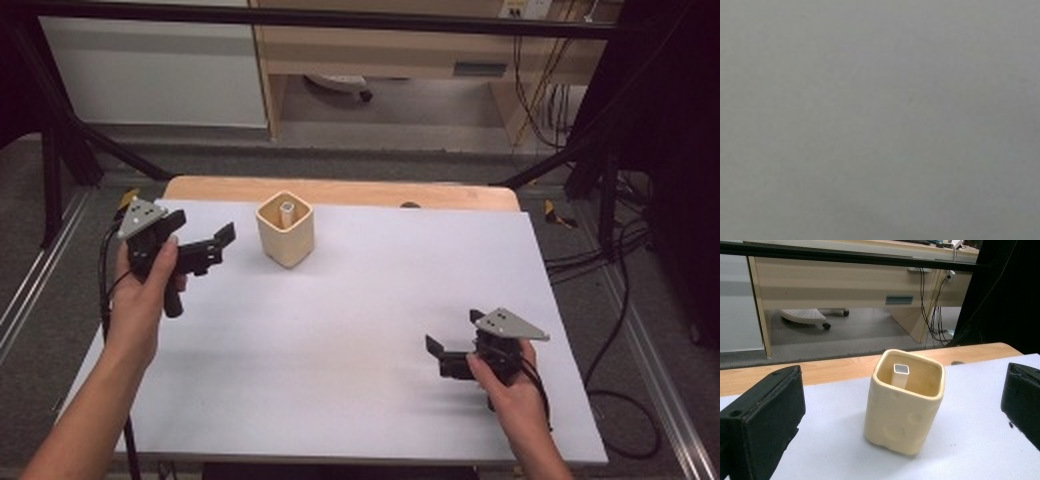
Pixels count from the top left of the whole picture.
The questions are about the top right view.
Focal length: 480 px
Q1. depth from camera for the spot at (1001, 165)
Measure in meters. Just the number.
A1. 0.168

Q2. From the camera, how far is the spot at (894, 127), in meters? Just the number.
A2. 0.183

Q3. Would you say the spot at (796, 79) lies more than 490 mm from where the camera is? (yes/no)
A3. No

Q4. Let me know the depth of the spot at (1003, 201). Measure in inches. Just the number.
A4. 6.3

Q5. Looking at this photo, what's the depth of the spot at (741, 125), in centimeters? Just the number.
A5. 18.9

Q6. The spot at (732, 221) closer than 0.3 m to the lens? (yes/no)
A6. Yes

